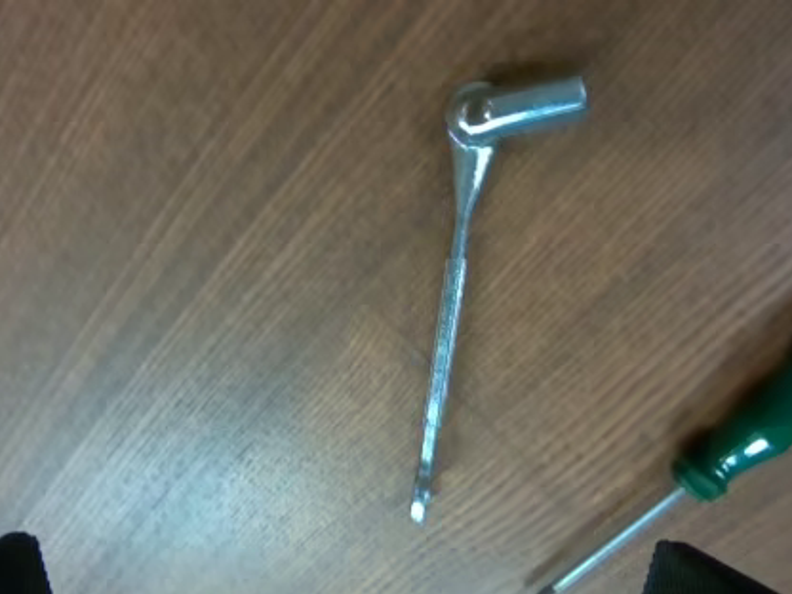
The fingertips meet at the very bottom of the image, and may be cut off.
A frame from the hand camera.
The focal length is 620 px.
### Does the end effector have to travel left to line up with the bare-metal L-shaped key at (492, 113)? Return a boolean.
false

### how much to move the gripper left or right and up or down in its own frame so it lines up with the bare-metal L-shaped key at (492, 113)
right: 0.038 metres; up: 0.058 metres

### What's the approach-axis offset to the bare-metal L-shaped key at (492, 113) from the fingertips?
0.102 metres

